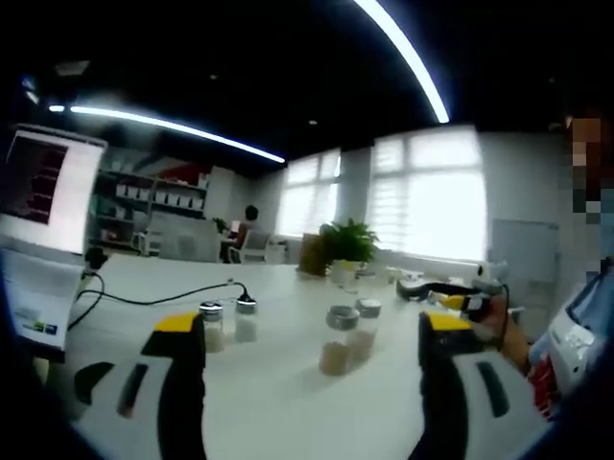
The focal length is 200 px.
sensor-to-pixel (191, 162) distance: 4.35 m
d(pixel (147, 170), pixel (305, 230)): 4.22 m
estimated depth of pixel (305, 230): 3.90 m
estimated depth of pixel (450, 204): 2.03 m
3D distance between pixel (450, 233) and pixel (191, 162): 5.64 m
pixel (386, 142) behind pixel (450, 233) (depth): 0.78 m
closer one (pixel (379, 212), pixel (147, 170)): pixel (379, 212)
